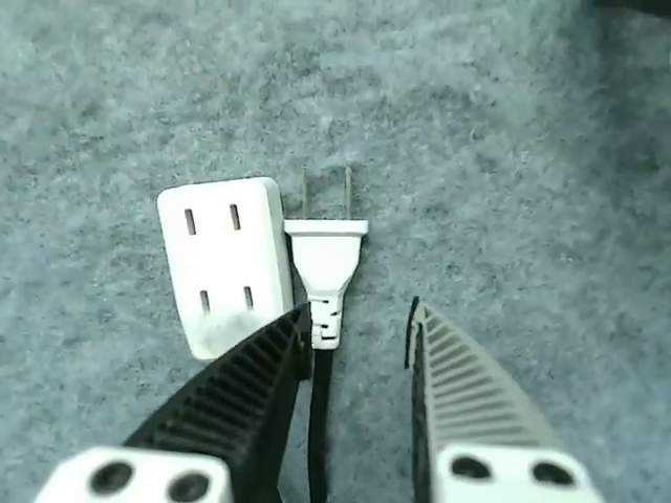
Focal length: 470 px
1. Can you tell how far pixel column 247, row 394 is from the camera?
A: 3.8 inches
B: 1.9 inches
A
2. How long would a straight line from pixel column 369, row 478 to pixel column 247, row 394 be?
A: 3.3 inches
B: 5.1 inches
A
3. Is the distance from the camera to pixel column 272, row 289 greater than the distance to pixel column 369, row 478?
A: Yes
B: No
B
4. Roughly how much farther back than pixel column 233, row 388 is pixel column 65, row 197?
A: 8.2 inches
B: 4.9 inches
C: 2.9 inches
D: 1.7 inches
D
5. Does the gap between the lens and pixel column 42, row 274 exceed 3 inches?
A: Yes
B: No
A
